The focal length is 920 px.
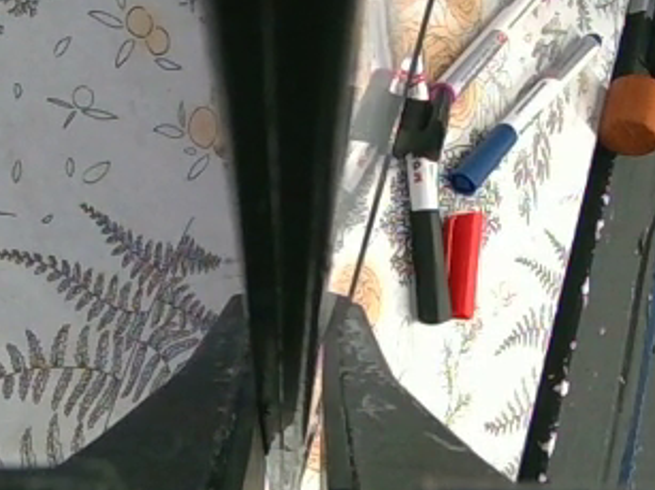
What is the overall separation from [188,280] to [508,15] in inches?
7.88

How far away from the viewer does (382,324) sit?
328 mm

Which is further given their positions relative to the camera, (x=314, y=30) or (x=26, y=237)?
(x=26, y=237)

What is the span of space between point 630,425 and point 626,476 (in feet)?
0.082

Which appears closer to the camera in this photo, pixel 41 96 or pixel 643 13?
pixel 41 96

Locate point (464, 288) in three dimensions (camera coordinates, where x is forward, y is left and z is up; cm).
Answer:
(35.0, -5.1, -1.6)

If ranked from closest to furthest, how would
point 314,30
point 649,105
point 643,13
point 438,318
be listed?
point 314,30
point 438,318
point 649,105
point 643,13

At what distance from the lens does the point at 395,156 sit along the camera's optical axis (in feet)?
1.110

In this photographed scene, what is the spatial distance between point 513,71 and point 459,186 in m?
0.073

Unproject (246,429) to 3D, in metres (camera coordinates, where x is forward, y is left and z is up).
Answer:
(0.093, 0.008, -0.018)

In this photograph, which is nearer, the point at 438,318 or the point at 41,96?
the point at 41,96

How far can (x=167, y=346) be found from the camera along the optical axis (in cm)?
26.3

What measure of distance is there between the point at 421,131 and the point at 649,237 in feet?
0.634

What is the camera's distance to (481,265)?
1.225 feet

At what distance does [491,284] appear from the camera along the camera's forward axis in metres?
0.377

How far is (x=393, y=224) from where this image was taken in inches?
13.27

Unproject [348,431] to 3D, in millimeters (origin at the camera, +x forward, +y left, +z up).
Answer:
(89, -2, -18)

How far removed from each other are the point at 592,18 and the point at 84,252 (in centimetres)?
31.5

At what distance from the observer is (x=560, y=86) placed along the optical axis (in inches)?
16.36

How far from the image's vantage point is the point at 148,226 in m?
0.261

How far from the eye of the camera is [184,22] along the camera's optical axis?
27.6 cm

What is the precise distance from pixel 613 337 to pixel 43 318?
0.961ft

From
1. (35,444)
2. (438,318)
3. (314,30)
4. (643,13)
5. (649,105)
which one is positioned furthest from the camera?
(643,13)
